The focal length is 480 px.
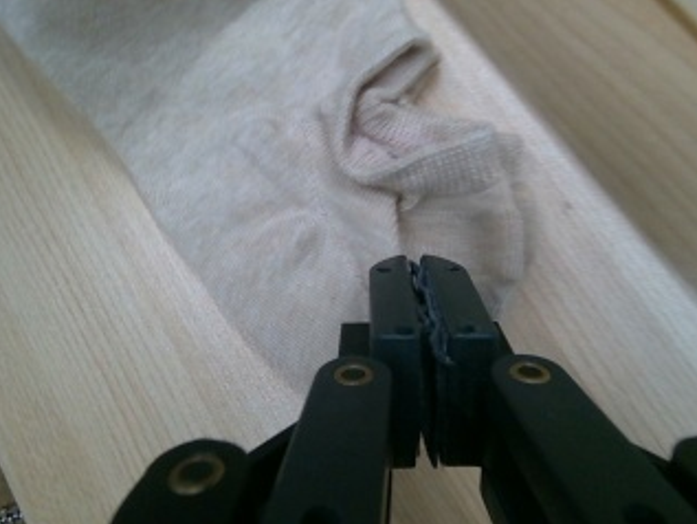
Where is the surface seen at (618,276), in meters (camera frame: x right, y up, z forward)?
(0.065, -0.003, 0.112)

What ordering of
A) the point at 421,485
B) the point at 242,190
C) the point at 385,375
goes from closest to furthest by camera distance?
the point at 385,375
the point at 421,485
the point at 242,190

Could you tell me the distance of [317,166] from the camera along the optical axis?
0.127 meters

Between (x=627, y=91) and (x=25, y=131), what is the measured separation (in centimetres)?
17.2

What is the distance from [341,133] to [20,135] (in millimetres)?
100

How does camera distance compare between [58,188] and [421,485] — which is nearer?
[421,485]

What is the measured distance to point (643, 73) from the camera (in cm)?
11.9

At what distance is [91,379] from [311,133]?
0.289 ft

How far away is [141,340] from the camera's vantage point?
130 millimetres

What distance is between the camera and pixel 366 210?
11.2 centimetres

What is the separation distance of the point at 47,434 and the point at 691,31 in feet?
0.651

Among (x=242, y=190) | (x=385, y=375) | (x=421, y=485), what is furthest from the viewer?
(x=242, y=190)

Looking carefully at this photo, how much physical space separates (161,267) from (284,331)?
3.9 centimetres

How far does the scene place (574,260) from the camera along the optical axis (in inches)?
4.49

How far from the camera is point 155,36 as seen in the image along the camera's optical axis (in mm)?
146

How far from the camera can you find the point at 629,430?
10.6 cm

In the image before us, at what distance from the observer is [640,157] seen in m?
0.116

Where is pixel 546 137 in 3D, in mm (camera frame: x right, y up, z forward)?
(51, 32, 121)

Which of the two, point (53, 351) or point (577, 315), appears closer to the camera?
point (577, 315)

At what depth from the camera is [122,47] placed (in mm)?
147

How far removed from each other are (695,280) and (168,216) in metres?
0.136

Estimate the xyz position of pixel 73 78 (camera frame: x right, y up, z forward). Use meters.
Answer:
(-0.083, 0.056, 0.148)

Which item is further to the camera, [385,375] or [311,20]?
[311,20]
